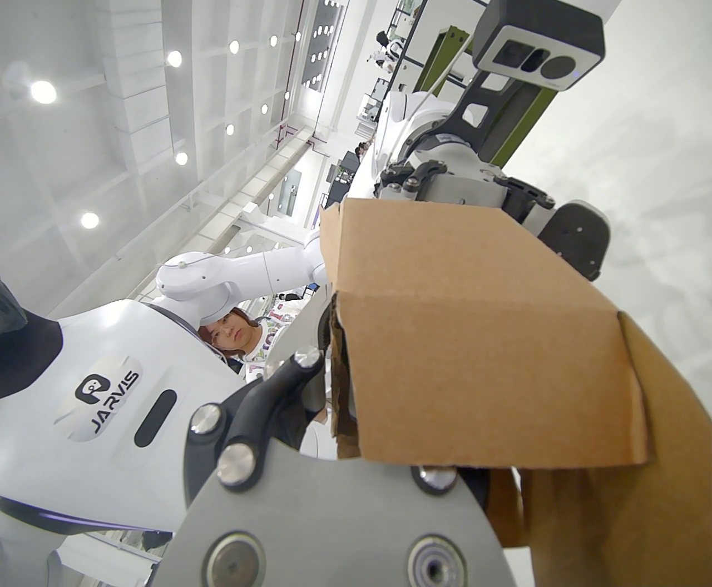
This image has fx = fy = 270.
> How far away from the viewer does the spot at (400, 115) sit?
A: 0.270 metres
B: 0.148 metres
A
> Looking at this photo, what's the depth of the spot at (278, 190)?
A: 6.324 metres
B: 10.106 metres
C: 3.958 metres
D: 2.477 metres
A
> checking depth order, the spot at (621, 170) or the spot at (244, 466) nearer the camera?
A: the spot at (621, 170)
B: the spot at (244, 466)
B
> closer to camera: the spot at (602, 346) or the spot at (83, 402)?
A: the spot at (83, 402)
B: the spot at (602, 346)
B
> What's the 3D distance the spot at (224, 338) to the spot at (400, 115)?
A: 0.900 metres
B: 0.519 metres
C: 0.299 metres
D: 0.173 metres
A
